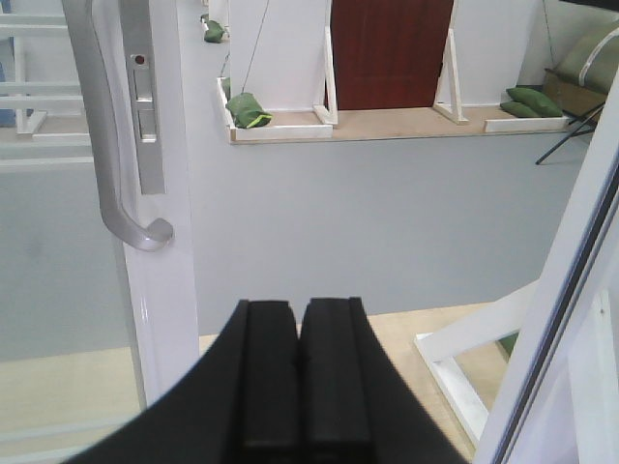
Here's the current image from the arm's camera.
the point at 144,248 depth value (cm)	52.4
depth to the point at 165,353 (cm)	63.7
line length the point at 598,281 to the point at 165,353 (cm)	65.7
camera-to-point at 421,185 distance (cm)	239.7
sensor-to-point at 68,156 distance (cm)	49.9
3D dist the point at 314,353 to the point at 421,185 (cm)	238.6
